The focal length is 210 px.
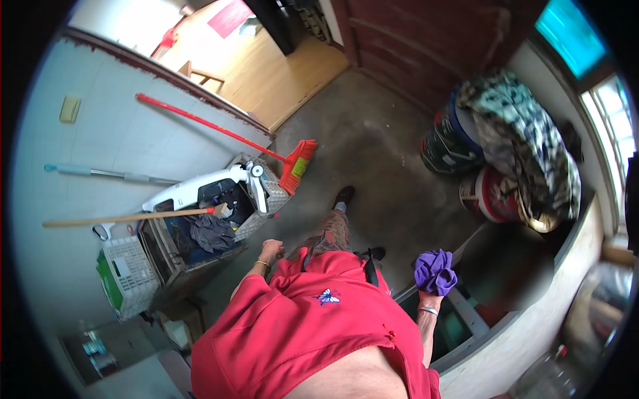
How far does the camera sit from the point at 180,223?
3.374 feet

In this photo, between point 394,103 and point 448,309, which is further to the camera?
point 394,103

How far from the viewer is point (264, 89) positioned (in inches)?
54.20

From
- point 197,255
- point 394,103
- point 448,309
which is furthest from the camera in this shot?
point 394,103

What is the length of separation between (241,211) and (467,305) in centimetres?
130.8

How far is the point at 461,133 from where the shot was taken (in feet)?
1.81

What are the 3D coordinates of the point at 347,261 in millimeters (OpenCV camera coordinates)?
(42, 127, 441)

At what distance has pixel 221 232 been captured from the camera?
1.10 meters

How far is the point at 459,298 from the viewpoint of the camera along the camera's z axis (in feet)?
2.31

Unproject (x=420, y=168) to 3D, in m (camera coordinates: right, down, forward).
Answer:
(0.551, -0.212, 1.137)

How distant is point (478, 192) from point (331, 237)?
2.507ft

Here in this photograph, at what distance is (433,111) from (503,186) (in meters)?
0.74

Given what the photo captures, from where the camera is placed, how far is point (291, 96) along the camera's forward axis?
1343 mm

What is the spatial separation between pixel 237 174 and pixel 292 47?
3.968 feet

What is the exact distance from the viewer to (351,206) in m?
1.24

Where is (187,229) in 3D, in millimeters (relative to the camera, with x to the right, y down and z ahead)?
(-858, 158, 1039)

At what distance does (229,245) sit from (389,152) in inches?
45.72

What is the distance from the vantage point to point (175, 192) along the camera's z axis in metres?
0.79

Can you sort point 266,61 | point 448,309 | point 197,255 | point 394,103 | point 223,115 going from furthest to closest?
point 266,61, point 394,103, point 197,255, point 223,115, point 448,309

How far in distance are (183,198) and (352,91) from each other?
4.018ft

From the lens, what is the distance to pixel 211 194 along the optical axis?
0.90 m

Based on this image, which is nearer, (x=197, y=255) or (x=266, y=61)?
(x=197, y=255)

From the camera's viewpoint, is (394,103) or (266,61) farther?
(266,61)
